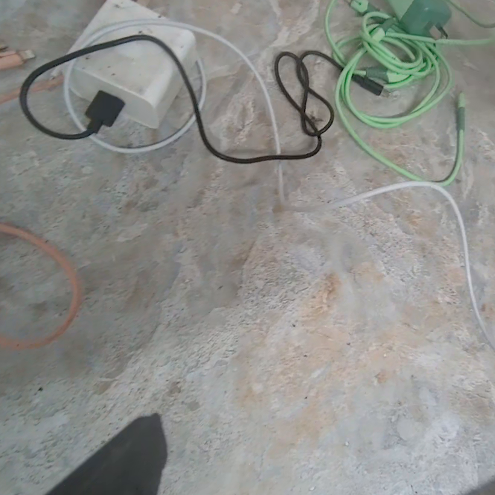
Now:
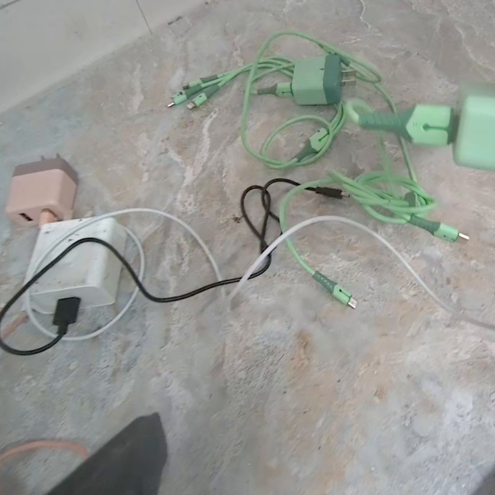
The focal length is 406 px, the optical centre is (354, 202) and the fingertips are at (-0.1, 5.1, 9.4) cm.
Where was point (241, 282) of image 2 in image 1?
[293, 186]
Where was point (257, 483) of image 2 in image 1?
[234, 398]
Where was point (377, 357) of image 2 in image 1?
[392, 341]
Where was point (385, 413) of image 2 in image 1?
[377, 399]
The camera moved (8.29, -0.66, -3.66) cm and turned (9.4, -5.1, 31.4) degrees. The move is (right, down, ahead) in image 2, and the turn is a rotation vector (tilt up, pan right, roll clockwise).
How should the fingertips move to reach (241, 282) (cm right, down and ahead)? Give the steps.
In image 1: (293, 186)
Lens distortion: small
Corrected for the turn = (293, 186) rotated by (-9.4, 5.1, -31.4) degrees = (346, 274)
Parallax in x = 346 - 241 = 105 px
Pixels from centre = 346 - 354 = -8 px
Depth = (focal length × move right - pixels from centre × move ahead) / parallax = (406 × 8.29 - (-8) × (-3.66)) / 105 = (3365.74 - 29.28) / 105 = 3336.46 / 105 = 31.8 cm
Right of the camera ≈ -8.8 cm
Down from the camera ≈ 5.8 cm
From the fingertips = (right, down, depth) - fingertips = (-8.8, 5.8, 31.8) - (-0.1, 5.1, 9.4) = (-8.7, 0.7, 22.4) cm
Is that point where the fingertips would close? no
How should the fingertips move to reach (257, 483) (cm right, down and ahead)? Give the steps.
In image 1: (234, 398)
Lens distortion: small
Corrected for the turn = (234, 398) rotated by (-9.4, 5.1, -31.4) degrees = (409, 511)
Parallax in x = 409 - 257 = 152 px
Pixels from centre = 409 - 354 = 55 px
Depth = (focal length × move right - pixels from centre × move ahead) / parallax = (406 × 8.29 - 55 × (-3.66)) / 152 = (3365.74 - (-201.3)) / 152 = 3567.04 / 152 = 23.5 cm
Right of the camera ≈ -5.6 cm
Down from the camera ≈ 15.1 cm
From the fingertips = (right, down, depth) - fingertips = (-5.6, 15.1, 23.5) - (-0.1, 5.1, 9.4) = (-5.5, 10.0, 14.1) cm
Is that point where the fingertips would close? no
